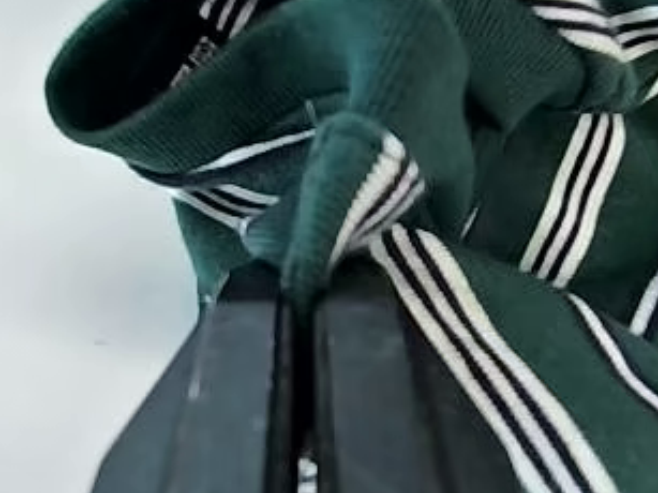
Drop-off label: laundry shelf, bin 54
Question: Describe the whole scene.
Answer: A dark green knit garment with white and black stripes lies bunched up across the top and right of the view. The two dark fingers of your gripper reach in from the bottom, with a fold of the fabric at their tips. The background on the left is plain and pale.

Question: Between the surface at (515, 97) and the surface at (258, 324), what's closest to the camera? Answer in a sentence.
Answer: Of the surface at (515, 97) and the surface at (258, 324), the lower depth value goes to the surface at (258, 324).

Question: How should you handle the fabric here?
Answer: Grip firmly and lift slowly

Question: How far from the camera would you say the surface at (307, 9) is? (in centimetres) Answer in a sentence.
Answer: The surface at (307, 9) lies at roughly 8.6 cm from the camera.

Question: How far does the surface at (382, 202) lie from the point of view of this shot? (in centimetres) Answer in a sentence.
Answer: From the look of it, the surface at (382, 202) is 8.1 cm from the camera.

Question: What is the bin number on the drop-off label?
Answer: 54

Question: What distance is the T-shirt seen at (380, 76) from the camera at? (in centimetres) Answer in a sentence.
Answer: In camera coordinates, the T-shirt seen at (380, 76) has a depth of 8.1 cm.

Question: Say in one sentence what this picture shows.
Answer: Your dark gripper is holding a fold of a crumpled green striped garment over a pale surface.

